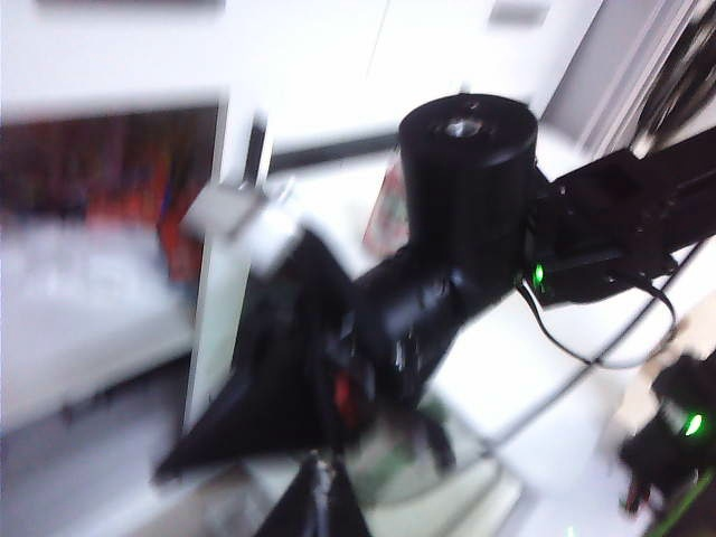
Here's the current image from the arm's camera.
Seen from the camera, the black arm segment seen at 464,190 lies at a depth of 22.4 cm.
Relative to the camera, the point at 385,300 sits at a depth of 24.7 cm.
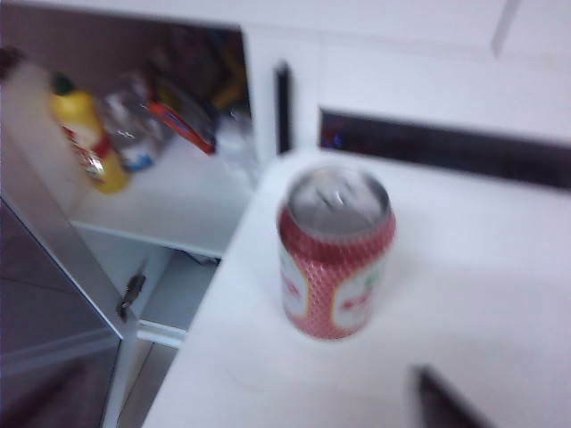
Seen from the camera, the table seen at 482,303 lies at a depth of 29.8 cm.
Relative to the camera, the point at 114,300 sits at a depth of 100.9 cm.
